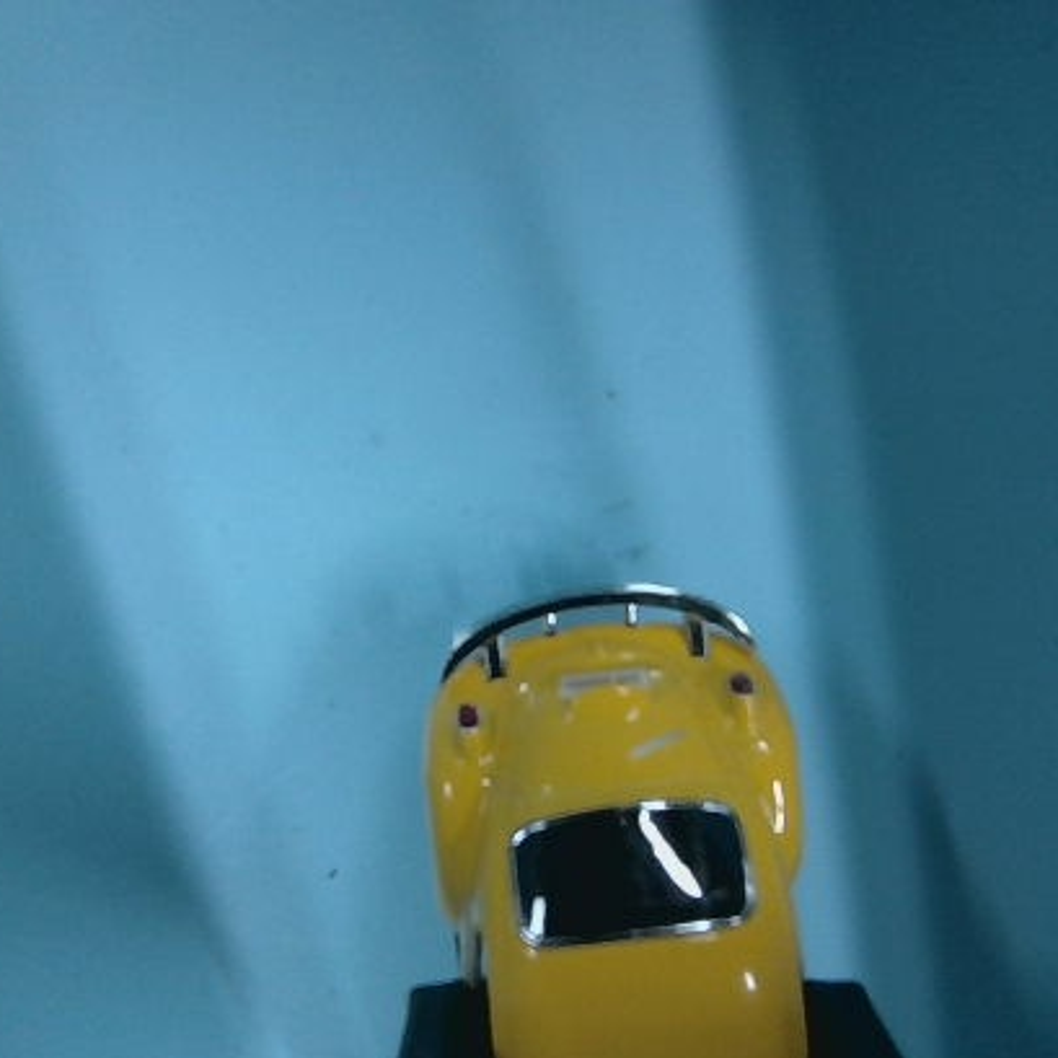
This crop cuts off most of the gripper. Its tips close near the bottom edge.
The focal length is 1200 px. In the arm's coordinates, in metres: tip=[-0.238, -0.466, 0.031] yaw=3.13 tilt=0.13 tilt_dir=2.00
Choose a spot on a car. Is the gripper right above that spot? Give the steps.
Car: pixel (619, 955)
Going straight down, the gripper lands at: (634, 1054)
Gap right in the image ~ -0.004 m
Gap up in the image ~ 0.026 m
Image right, in the arm's axes = (cos(yaw), sin(yaw)) = (cos(3.13), sin(3.13)) = (-1.000, 0.012)
Image up, in the arm's axes = (-sin(yaw), cos(yaw)) = (-0.012, -1.000)
Move = gap right * image right + gap up * image up = -0.004 * (-1.000, 0.012) + 0.026 * (-0.012, -1.000) = (0.004, -0.026) m
Goal = tip + move = (-0.238, -0.466) + (0.004, -0.026) = (-0.234, -0.492) m
Distance to move = sqrt(0.004**2 + (-0.026)**2) = 0.026 m
Lined up (within 0.02 m)? 0.026 >= 0.02, so no
